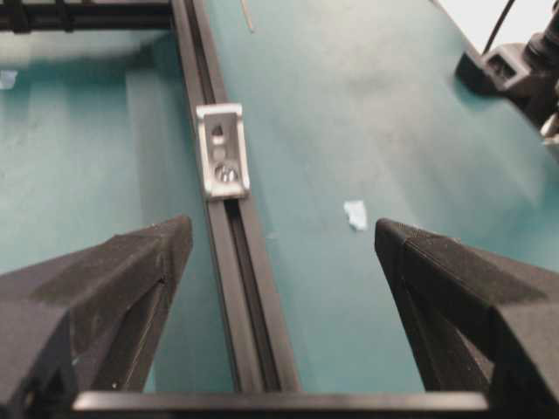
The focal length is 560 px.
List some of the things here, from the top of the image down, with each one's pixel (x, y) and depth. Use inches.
- silver metal bracket: [511, 73], 14.7 in
- silver metal bracket: [221, 138], 9.4 in
- white paper scrap: [355, 210], 11.3 in

